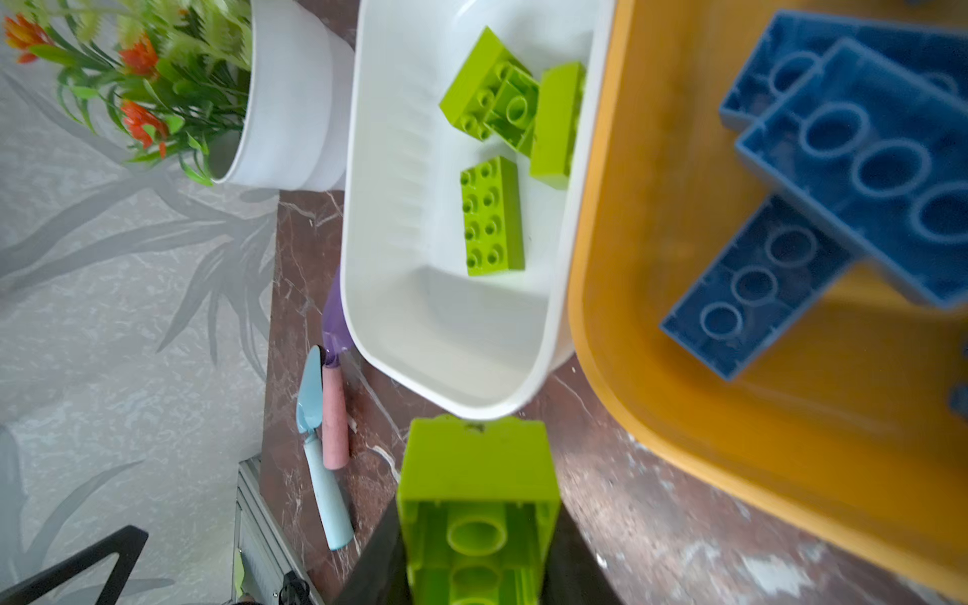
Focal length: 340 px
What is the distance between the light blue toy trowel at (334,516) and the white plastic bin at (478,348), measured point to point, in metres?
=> 0.253 m
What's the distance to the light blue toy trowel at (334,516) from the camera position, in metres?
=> 0.348 m
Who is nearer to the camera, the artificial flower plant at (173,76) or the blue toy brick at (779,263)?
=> The blue toy brick
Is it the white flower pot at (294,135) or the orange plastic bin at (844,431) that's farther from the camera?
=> The white flower pot
